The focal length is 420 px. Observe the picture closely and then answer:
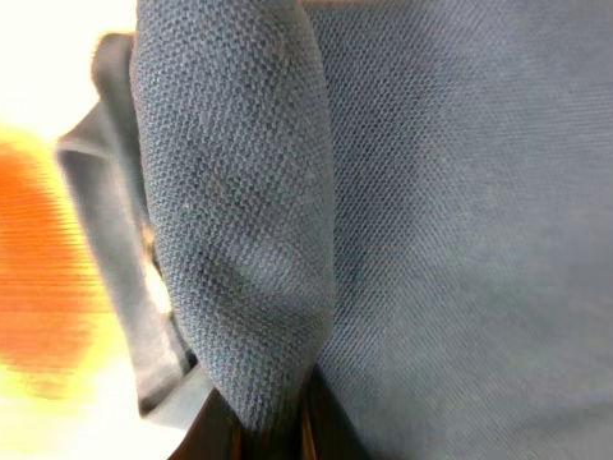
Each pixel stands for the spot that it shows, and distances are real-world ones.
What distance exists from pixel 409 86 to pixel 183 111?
0.10 metres

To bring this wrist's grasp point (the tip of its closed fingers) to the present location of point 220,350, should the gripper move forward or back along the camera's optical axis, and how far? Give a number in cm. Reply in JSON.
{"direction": "back", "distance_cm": 2.0}

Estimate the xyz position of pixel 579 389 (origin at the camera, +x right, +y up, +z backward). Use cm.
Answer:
(13.2, -7.7, -20.9)

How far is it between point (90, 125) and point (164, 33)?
11.5cm

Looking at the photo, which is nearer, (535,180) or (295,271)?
(295,271)

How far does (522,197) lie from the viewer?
0.588ft

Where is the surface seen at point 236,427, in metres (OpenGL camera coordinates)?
(-0.011, -0.031, -0.065)

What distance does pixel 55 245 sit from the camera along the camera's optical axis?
0.763 feet

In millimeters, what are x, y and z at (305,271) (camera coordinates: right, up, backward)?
(0, -8, -84)

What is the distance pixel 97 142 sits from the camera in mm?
170

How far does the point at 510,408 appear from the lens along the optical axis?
205 millimetres

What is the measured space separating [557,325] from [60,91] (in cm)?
27.2

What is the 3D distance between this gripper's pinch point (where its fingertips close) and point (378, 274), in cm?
8.2

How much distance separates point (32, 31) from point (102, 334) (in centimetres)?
17.2

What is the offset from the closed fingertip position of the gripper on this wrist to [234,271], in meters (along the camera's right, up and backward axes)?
(-0.007, 0.027, 0.016)

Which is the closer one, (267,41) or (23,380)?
(267,41)

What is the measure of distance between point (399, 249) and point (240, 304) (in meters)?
0.10

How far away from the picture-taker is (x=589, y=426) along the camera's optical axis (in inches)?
8.45

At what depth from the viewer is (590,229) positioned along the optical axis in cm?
19.0

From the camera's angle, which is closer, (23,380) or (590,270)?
(590,270)

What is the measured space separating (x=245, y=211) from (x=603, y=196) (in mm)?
176

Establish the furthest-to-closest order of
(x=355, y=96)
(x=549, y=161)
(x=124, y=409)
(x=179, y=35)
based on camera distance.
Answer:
(x=124, y=409)
(x=549, y=161)
(x=355, y=96)
(x=179, y=35)

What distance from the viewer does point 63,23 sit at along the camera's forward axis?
19.9 cm

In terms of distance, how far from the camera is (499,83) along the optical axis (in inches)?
6.44

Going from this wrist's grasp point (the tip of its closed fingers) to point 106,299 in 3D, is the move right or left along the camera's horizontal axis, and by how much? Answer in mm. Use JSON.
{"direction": "left", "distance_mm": 111}

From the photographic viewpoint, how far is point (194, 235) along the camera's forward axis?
0.256 ft

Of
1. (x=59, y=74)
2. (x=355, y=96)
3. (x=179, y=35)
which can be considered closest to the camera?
(x=179, y=35)
